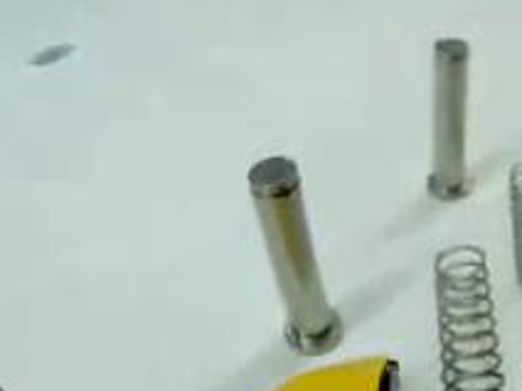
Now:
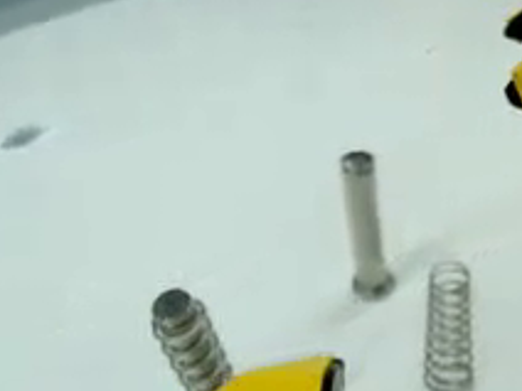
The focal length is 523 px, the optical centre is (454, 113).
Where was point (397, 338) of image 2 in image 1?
[479, 237]
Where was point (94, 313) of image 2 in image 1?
[141, 219]
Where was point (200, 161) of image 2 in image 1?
[249, 71]
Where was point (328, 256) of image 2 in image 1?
[397, 160]
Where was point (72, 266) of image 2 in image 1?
[114, 174]
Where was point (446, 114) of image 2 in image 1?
[501, 35]
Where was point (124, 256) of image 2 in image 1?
[172, 162]
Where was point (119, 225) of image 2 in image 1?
[165, 132]
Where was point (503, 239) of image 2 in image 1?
out of view
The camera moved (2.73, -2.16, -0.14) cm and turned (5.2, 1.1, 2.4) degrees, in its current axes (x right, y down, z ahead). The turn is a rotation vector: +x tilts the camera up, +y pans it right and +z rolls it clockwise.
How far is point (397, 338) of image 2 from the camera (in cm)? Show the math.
Match in image 1: (479, 237)
Lens distortion: too large to triangulate
Depth ≈ 17.2 cm
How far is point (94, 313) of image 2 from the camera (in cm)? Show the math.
Match in image 1: (141, 219)
Lens distortion: too large to triangulate
Depth ≈ 16.7 cm
